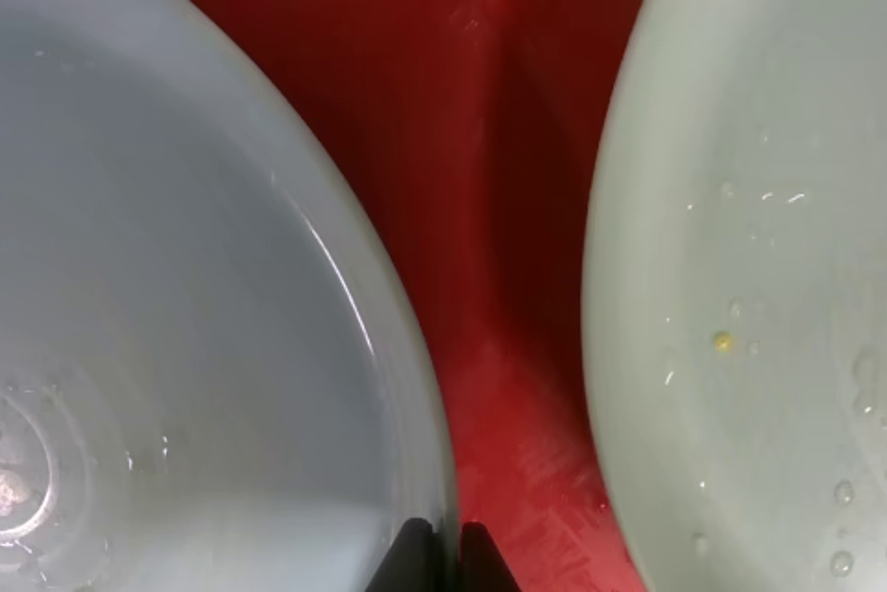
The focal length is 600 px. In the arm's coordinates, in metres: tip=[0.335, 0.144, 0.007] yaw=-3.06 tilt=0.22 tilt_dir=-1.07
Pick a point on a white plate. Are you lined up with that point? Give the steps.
White plate: at (156, 456)
Where the gripper would land: (448, 512)
Offset right in the image ≈ -0.054 m
Offset up in the image ≈ 0.007 m
Image right, in the arm's axes = (cos(yaw), sin(yaw)) = (cos(-3.06), sin(-3.06)) = (-0.997, -0.082)
Image up, in the arm's axes = (-sin(yaw), cos(yaw)) = (0.082, -0.997)
Move = offset right × image right + offset up × image up = -0.054 × (-0.997, -0.082) + 0.007 × (0.082, -0.997) = (0.054, -0.003) m
New position = tip + move = (0.335, 0.144) + (0.054, -0.003) = (0.389, 0.141) m
Length of the move = √(0.054² + (-0.003)²) = 0.054 m
Lined up (within 0.02 m)? 0.054 ≥ 0.02, so no
